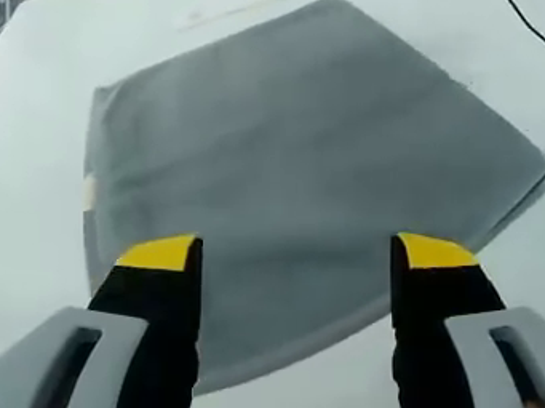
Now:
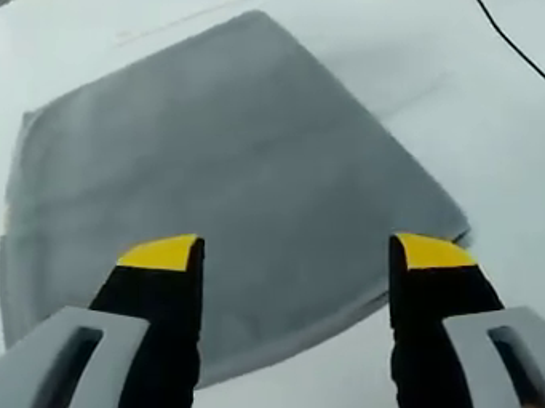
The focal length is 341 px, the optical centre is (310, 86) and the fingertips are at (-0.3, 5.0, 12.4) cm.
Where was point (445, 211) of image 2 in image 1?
[528, 171]
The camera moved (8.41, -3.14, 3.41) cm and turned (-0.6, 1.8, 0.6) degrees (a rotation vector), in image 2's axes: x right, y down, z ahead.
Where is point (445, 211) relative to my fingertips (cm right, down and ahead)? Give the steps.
Match in image 1: (528, 171)
Lens distortion: too large to triangulate
Depth by eye ≈ 21.9 cm
Right of the camera ≈ 9.7 cm
Down from the camera ≈ 9.0 cm
From the fingertips = (right, down, depth) - fingertips = (9.7, 9.0, 21.9) - (-0.3, 5.0, 12.4) = (10.0, 4.0, 9.5) cm
Between the fingers? no
